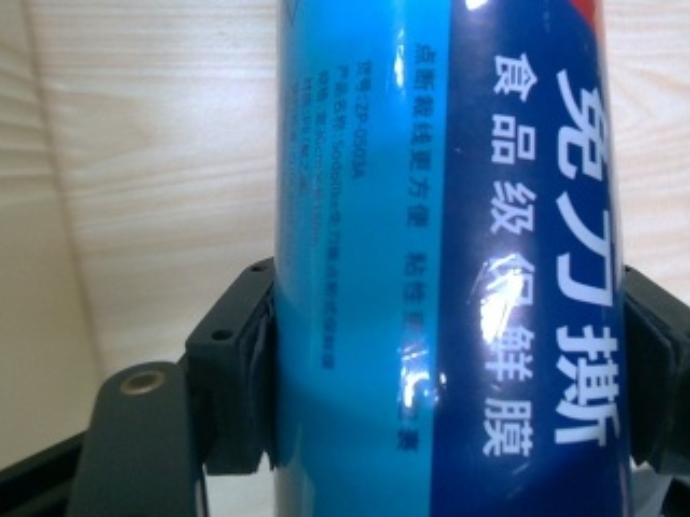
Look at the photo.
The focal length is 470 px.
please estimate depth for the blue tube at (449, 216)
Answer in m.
0.060
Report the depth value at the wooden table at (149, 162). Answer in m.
0.216
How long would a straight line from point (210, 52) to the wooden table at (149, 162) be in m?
0.056
